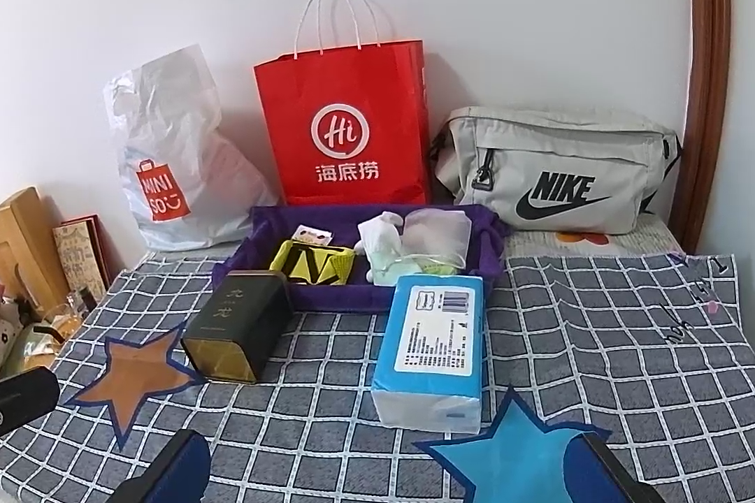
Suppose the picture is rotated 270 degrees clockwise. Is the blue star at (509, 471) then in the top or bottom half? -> top
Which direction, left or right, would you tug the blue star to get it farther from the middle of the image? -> right
